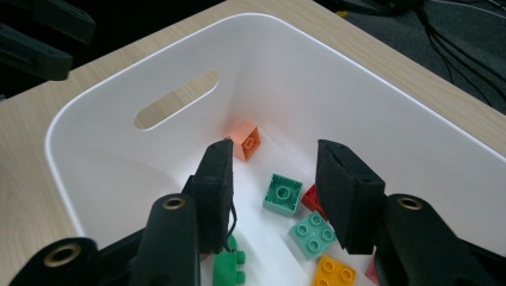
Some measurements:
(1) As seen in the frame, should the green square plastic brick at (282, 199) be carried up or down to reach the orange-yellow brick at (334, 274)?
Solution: down
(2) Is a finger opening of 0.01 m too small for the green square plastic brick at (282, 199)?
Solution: yes
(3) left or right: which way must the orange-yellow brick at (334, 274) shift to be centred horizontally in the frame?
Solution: left
